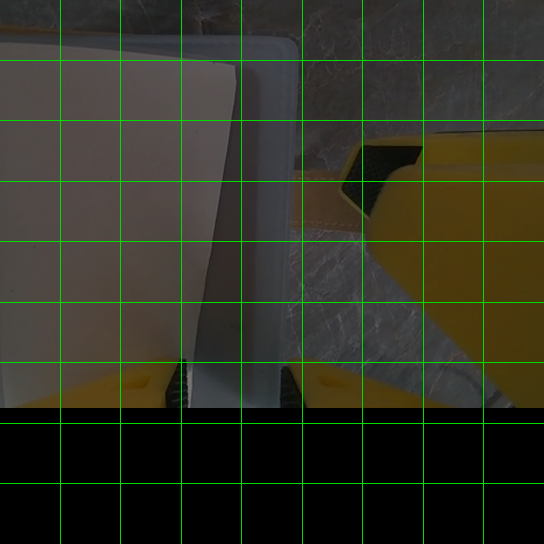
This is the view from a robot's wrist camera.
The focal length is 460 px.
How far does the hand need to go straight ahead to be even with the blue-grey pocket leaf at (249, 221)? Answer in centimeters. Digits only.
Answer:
1.3
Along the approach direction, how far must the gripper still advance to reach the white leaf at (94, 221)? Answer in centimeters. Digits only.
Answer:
0.9
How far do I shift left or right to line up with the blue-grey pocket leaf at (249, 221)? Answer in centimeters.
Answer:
0.3 right
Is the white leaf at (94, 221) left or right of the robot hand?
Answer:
left
